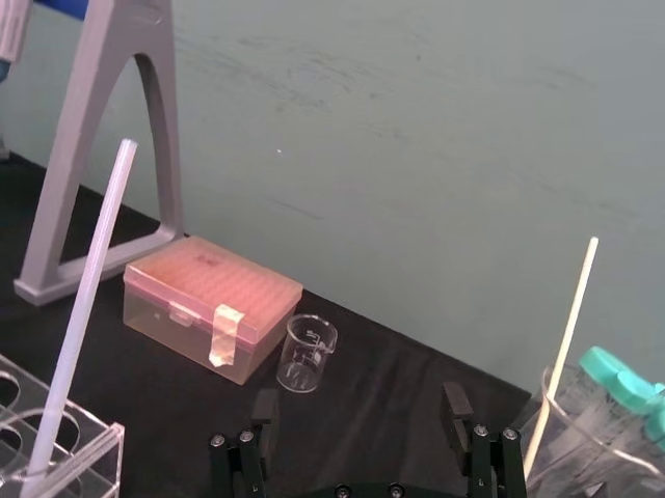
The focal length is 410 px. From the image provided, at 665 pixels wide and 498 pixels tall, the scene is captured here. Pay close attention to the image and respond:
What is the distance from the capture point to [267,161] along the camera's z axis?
718 millimetres

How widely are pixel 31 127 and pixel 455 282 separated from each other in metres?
0.914

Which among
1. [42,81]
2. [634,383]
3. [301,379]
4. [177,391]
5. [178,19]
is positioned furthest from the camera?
[42,81]

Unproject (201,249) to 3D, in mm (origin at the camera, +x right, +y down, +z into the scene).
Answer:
(-119, -5, 358)

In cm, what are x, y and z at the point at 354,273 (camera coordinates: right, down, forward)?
(3.3, 3.2, 74.1)

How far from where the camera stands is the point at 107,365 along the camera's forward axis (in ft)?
0.938

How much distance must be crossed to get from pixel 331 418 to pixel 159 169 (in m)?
0.278

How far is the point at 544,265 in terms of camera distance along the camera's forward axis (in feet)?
2.056

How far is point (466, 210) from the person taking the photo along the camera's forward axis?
2.096ft

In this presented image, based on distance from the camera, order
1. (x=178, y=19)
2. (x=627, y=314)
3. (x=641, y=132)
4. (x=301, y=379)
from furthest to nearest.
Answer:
(x=178, y=19), (x=627, y=314), (x=641, y=132), (x=301, y=379)

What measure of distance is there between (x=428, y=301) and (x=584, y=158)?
0.320 meters

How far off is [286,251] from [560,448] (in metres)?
0.581

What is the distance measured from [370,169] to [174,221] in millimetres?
344

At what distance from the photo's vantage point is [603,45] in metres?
0.517

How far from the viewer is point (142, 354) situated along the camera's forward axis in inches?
11.94

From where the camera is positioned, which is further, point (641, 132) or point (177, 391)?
point (641, 132)

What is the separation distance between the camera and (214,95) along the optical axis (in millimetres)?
708

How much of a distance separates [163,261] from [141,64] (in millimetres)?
156

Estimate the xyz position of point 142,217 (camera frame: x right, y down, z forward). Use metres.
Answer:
(-0.232, -0.046, 0.488)

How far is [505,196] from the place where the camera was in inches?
24.15

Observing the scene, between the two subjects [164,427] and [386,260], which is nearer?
[164,427]

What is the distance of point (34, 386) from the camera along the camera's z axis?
0.592 feet

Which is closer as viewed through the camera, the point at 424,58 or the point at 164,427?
the point at 164,427
